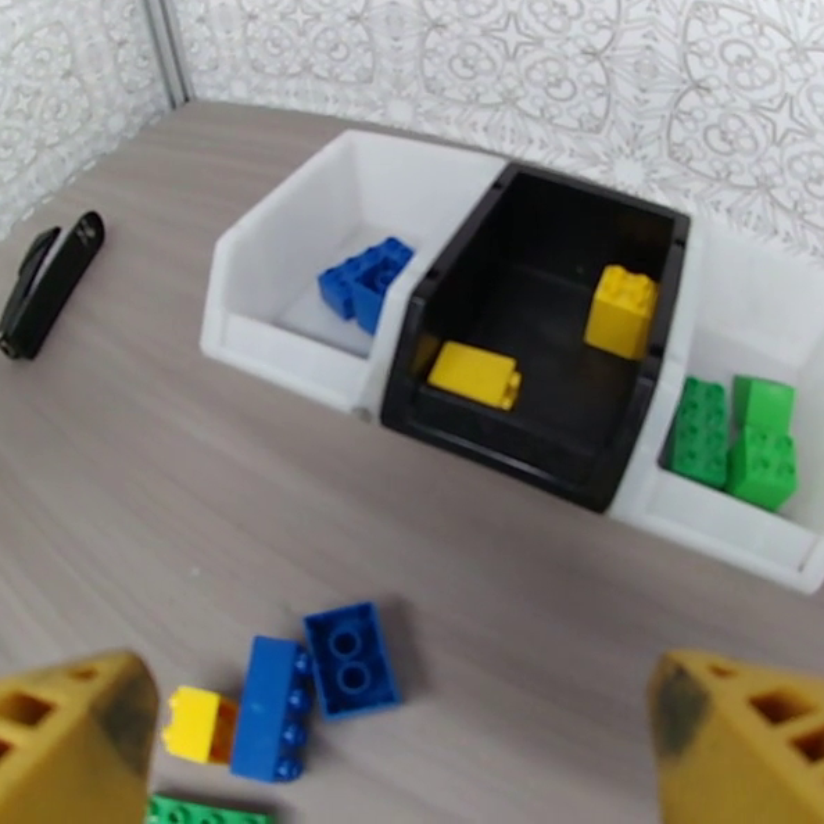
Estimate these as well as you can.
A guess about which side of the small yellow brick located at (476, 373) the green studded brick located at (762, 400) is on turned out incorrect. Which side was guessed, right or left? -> left
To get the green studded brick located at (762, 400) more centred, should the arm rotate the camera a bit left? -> no
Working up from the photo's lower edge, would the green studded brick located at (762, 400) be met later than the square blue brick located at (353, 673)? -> yes
